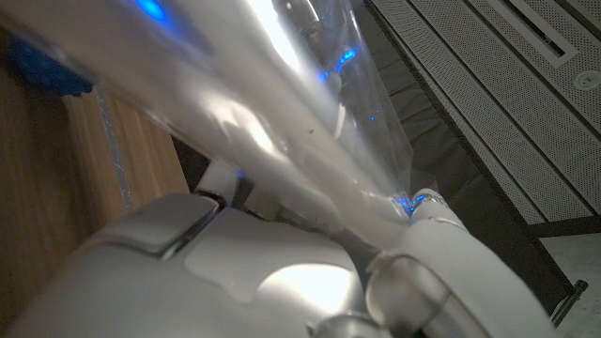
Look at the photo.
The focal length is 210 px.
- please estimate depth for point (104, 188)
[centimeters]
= 22.7
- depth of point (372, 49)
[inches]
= 30.5
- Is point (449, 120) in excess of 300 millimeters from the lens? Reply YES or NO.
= YES
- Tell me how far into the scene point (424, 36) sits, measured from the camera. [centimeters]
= 77.9
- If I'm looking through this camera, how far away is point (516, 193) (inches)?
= 25.5
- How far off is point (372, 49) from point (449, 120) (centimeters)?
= 36.1
